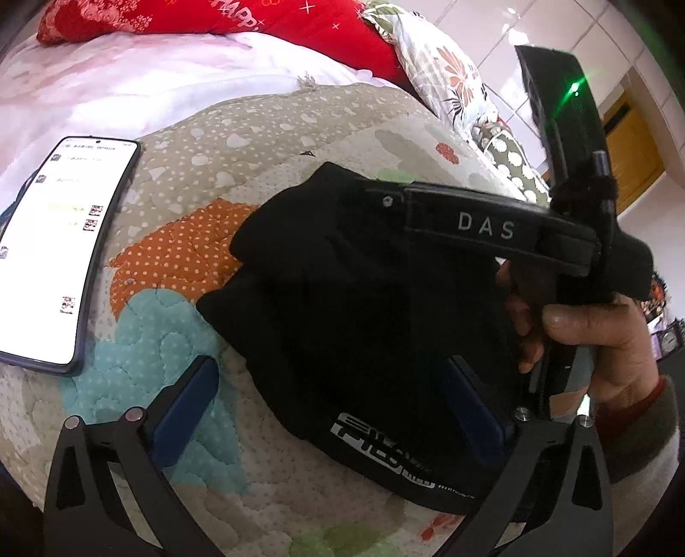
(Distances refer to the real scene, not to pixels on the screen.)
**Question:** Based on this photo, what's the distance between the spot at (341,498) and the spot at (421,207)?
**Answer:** It comes to 13.2cm.

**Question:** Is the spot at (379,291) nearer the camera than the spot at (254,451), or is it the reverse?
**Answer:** Should be the spot at (254,451).

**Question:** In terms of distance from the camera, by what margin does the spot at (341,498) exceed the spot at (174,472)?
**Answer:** Around 2.1cm, I think.

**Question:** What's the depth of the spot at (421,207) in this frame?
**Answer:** I'd estimate 9.3cm.

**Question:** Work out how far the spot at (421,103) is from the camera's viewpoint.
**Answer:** Maybe 51.1cm.

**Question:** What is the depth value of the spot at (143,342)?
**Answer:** I'd estimate 8.9cm.

